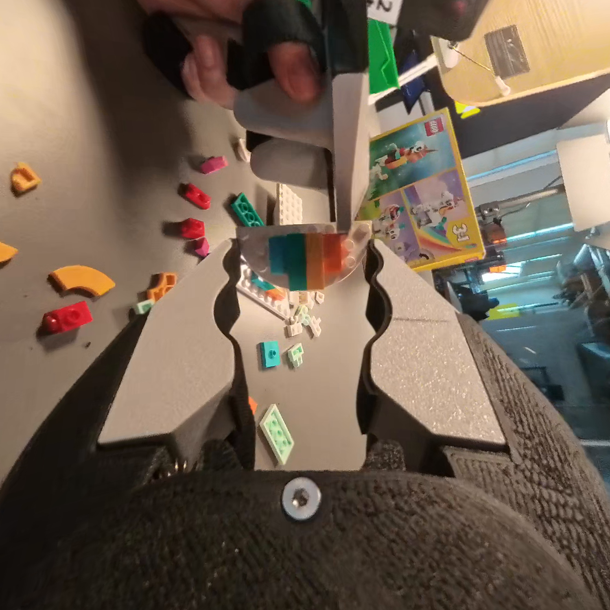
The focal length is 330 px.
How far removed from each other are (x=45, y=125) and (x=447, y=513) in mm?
171

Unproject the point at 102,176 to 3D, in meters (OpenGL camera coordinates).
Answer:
(-0.088, 0.057, -0.137)

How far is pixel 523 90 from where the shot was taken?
0.390 meters

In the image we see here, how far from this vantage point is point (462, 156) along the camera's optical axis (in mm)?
2029

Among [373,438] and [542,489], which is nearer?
[542,489]

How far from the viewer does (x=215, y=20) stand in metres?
0.159

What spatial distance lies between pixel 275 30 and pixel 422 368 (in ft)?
0.472

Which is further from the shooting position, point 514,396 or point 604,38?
point 604,38

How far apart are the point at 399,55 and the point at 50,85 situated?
1.671 m

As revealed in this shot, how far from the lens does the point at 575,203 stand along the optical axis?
61.8cm

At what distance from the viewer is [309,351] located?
27.1cm

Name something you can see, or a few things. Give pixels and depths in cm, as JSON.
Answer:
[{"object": "yellow-edged set box", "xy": [419, 193], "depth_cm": 39.9}]

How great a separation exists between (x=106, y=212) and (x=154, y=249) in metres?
0.026

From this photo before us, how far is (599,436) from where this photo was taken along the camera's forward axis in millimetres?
4875

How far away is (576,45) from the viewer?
377 mm

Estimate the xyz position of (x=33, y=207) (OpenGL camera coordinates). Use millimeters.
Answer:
(-97, 35, -113)

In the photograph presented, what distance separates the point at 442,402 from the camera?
71 mm
